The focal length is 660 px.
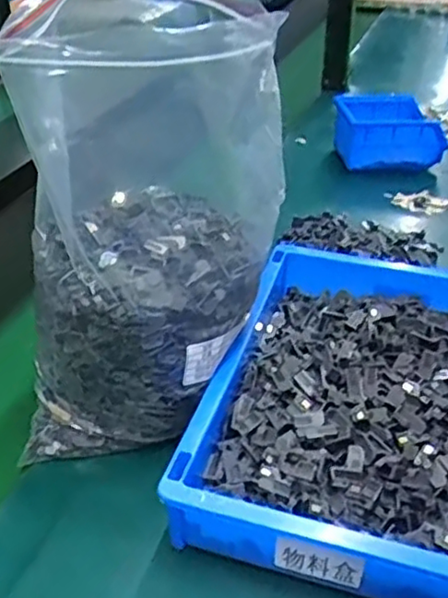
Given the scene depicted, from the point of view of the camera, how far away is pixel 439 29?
1815 millimetres

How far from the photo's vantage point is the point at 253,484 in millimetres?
412

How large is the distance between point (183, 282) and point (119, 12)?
190 mm

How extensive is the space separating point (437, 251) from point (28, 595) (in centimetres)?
56.9

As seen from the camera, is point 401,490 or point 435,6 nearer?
point 401,490

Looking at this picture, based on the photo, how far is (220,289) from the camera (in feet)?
1.407

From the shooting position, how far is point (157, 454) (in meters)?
0.483

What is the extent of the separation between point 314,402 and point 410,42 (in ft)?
6.325

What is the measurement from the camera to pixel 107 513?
433 mm

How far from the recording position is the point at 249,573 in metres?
0.399

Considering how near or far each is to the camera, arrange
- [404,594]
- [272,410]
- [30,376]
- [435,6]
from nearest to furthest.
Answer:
[404,594] → [272,410] → [30,376] → [435,6]

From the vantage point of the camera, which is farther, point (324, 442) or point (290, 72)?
point (290, 72)

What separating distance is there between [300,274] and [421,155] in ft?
1.310

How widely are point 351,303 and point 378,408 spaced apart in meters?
0.134

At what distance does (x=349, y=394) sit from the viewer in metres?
0.469

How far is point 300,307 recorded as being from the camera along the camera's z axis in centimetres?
57.6

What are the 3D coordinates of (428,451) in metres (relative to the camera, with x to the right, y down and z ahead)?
(0.135, 0.101, 0.436)

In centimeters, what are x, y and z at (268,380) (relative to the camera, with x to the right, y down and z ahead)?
(3.3, 6.0, 48.3)

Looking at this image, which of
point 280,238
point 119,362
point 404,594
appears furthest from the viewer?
point 280,238

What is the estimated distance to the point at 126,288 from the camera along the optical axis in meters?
0.401

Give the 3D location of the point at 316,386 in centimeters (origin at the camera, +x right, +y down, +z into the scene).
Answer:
(6.6, 6.3, 47.2)

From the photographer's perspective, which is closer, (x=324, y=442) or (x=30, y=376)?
(x=324, y=442)

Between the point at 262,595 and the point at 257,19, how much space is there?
360mm
